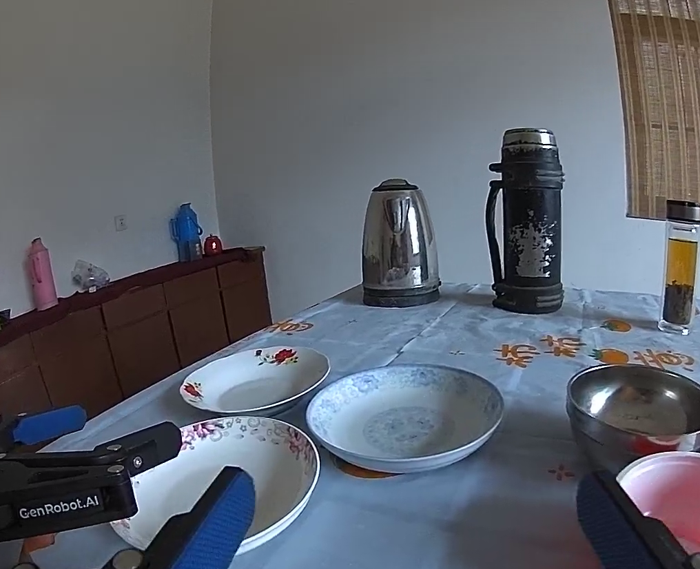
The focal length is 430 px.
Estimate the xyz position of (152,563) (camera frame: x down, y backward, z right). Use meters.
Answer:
(0.054, -0.066, -0.043)

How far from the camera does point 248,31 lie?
2.55 meters

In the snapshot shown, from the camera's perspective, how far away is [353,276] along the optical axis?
2.49 metres

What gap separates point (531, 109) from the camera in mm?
1757

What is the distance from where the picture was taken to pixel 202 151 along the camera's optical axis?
2861 millimetres

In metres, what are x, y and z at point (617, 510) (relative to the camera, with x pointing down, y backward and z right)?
(0.051, -0.073, 0.061)

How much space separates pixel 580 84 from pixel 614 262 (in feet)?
2.85

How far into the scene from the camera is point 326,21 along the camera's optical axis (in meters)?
2.22

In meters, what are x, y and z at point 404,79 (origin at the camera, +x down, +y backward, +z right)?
(-1.098, -2.053, 0.249)

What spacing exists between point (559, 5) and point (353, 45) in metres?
1.13

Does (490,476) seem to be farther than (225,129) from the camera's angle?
No

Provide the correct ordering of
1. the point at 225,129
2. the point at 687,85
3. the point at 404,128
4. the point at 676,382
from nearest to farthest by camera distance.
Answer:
the point at 676,382
the point at 687,85
the point at 404,128
the point at 225,129

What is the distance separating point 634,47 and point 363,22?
1441 mm

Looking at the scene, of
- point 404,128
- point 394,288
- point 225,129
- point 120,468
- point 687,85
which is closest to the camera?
point 120,468

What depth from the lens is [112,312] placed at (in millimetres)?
1879

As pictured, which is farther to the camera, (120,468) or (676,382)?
(676,382)

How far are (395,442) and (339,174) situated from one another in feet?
7.17

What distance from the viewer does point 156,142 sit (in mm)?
2535

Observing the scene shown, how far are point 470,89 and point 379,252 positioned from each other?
1482 mm

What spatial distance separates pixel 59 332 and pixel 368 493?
1.93 metres

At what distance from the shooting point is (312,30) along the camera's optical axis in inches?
90.04

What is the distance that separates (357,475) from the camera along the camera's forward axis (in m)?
0.31

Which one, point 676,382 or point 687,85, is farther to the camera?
point 687,85
